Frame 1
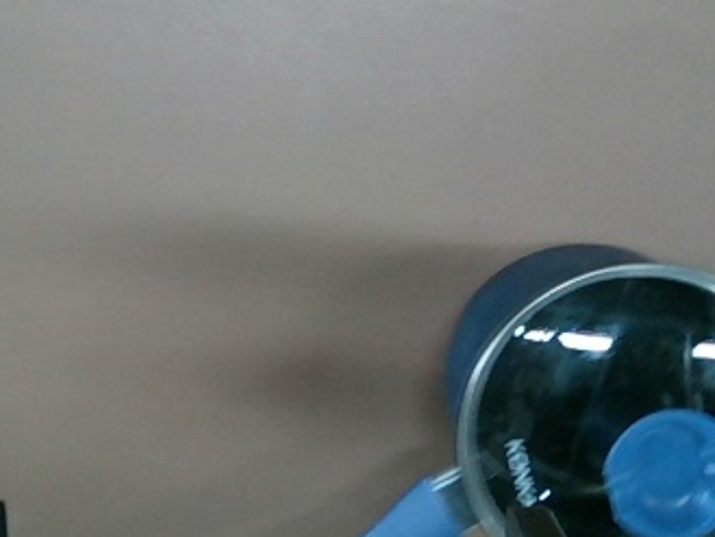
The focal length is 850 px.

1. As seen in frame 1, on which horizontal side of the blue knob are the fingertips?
left
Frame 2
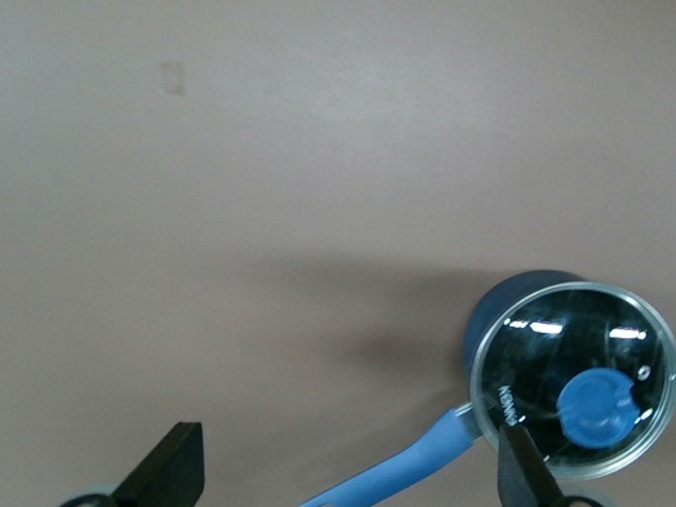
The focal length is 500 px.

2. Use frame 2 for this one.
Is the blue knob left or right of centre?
right
